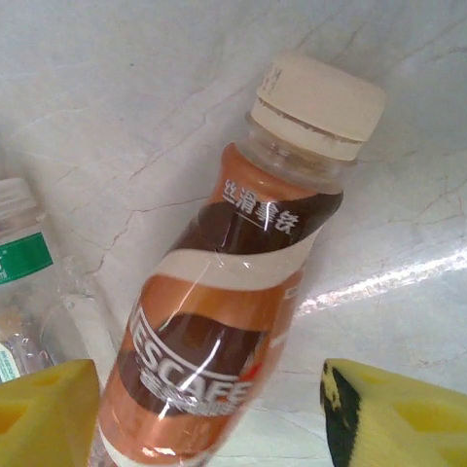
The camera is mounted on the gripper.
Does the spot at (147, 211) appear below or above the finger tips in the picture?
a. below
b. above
b. above
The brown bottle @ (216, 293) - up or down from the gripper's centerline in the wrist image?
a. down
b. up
b. up
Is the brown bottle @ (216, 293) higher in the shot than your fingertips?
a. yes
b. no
a. yes
